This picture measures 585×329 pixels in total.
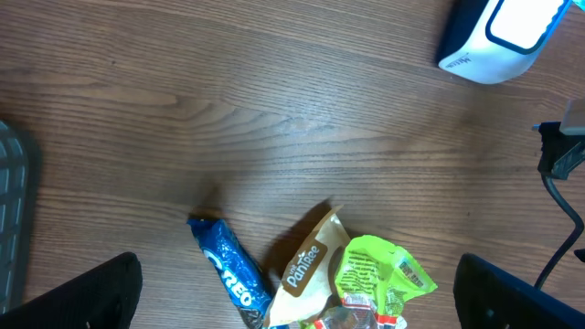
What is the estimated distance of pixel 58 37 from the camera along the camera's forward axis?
12.20 inches

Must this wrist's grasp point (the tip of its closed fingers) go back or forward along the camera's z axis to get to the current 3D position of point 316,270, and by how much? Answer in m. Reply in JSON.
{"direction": "forward", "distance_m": 0.247}

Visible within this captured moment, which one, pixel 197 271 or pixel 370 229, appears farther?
pixel 370 229

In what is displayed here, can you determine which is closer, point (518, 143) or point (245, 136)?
point (245, 136)

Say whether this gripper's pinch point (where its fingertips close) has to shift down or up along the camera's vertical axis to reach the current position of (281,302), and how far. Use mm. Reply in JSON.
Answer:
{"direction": "down", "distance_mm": 117}

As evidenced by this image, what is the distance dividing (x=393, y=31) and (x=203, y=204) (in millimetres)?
316

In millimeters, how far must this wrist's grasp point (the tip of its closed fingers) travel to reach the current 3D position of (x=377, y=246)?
248

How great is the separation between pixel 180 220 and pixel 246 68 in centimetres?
19.5

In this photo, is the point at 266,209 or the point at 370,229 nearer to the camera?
the point at 266,209

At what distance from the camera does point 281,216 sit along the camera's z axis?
373mm

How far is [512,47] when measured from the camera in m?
0.33

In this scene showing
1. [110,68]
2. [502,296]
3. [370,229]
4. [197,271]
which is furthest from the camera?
[370,229]

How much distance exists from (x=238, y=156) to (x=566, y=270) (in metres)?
0.53

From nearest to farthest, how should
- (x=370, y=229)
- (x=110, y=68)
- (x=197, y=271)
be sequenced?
(x=110, y=68)
(x=197, y=271)
(x=370, y=229)

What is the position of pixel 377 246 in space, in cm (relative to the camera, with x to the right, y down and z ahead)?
(9.0, 8.7, 31.9)

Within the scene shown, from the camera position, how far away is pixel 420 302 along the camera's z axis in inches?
16.68

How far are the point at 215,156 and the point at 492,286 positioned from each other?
0.32 metres

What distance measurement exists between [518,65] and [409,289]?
28.6cm

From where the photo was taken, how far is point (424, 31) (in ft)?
1.23

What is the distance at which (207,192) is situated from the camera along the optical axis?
0.35m

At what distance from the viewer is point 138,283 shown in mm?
94

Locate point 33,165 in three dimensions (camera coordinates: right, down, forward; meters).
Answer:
(-0.284, 0.000, 0.320)

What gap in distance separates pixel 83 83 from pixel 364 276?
362 mm

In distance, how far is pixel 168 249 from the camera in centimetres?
35.5

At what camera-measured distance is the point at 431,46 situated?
0.38 m

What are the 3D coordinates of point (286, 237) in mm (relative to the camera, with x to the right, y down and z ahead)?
(-9, 91, 378)

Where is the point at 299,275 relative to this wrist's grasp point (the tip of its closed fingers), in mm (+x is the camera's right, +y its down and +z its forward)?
(7, 92, 243)
